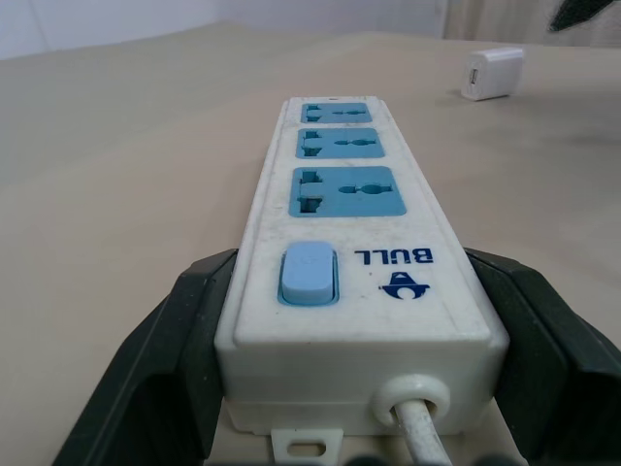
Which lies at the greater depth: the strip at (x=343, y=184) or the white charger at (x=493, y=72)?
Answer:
The white charger
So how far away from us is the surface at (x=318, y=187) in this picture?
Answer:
12.0cm
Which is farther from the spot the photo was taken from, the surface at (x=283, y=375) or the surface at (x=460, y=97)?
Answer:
The surface at (x=460, y=97)
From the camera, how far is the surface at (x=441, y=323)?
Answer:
7.2cm
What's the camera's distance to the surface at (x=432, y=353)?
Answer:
7.1cm
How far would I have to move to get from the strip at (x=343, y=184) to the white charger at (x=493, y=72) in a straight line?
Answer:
25.3cm
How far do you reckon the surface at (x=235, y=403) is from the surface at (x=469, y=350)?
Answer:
4.8cm
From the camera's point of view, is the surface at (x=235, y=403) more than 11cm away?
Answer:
No
